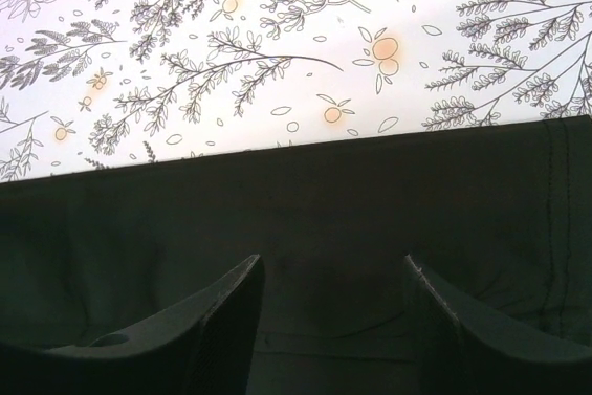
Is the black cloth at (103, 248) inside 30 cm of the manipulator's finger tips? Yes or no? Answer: Yes
